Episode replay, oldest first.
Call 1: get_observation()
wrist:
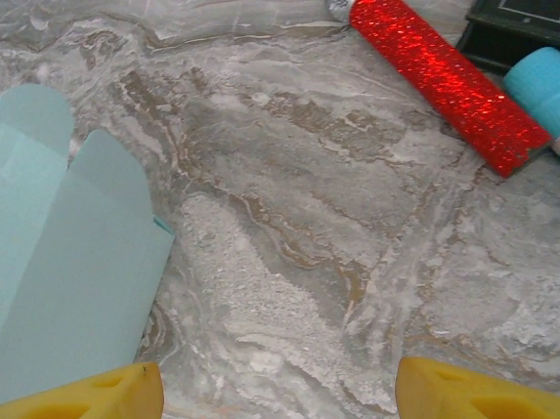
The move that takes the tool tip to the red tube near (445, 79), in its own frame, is 12cm right, 6cm up and 23cm forward.
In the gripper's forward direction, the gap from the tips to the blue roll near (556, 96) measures 20cm.
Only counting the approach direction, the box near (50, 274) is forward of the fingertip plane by 10cm.
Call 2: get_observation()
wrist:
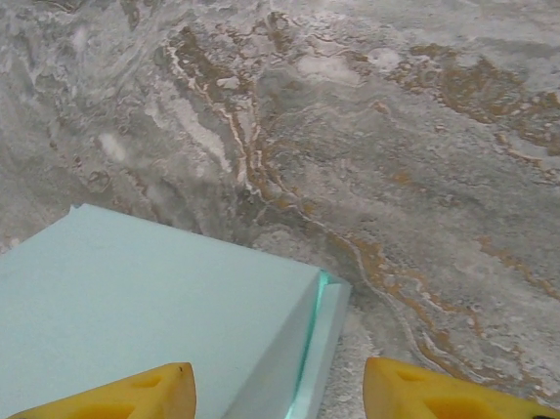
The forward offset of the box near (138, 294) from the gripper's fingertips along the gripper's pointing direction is 6cm.
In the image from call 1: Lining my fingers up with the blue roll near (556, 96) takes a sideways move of 19cm right.
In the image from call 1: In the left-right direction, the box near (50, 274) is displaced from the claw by 12cm left.
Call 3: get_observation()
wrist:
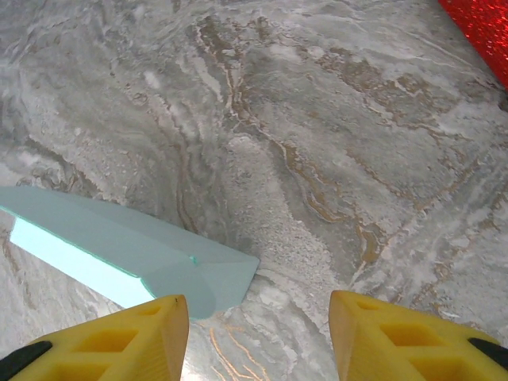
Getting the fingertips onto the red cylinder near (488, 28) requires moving 17cm right, 8cm up and 18cm forward.
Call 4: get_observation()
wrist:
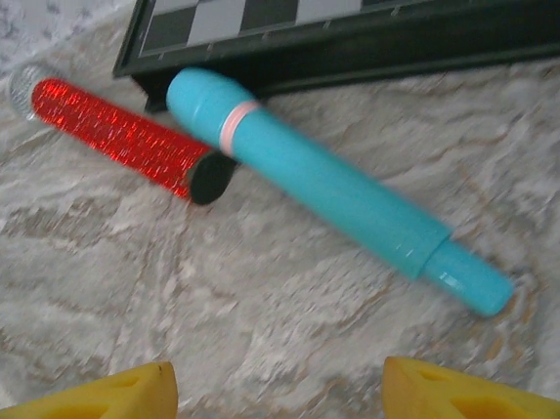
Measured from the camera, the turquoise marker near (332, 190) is 20cm away.
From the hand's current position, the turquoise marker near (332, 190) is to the right.
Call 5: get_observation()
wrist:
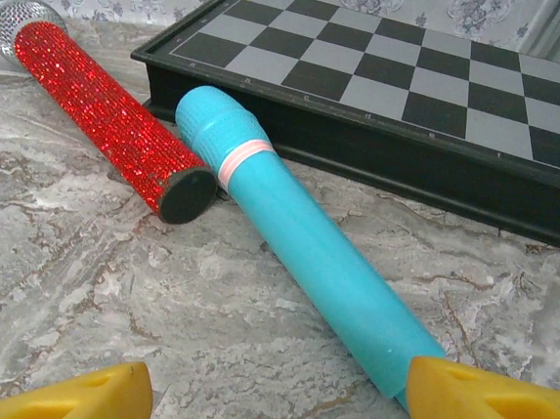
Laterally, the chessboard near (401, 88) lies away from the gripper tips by 9cm right.
